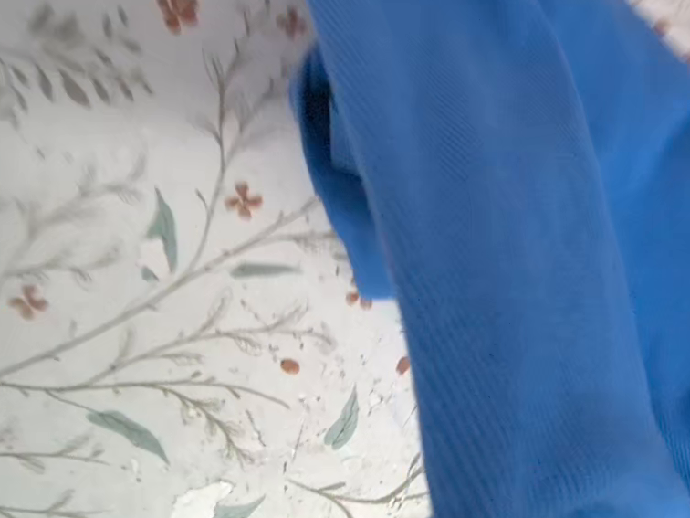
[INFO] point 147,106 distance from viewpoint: 271 mm
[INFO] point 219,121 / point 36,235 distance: 79 mm
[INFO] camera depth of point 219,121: 273 mm
